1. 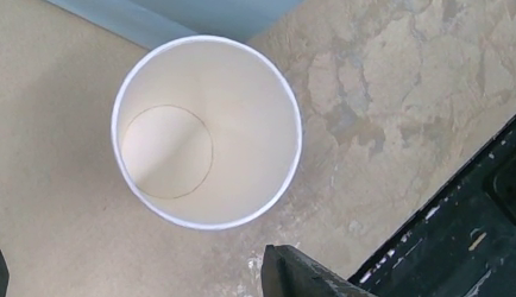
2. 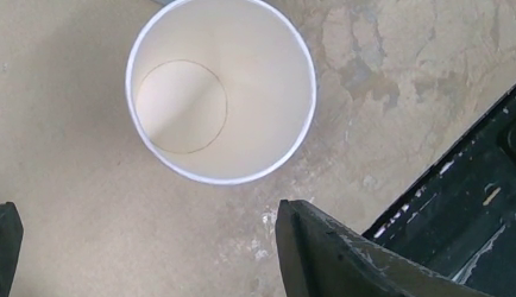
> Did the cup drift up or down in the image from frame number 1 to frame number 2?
up
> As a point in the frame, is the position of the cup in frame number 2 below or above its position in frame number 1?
above
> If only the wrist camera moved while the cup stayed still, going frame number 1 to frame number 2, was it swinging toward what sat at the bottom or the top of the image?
the bottom
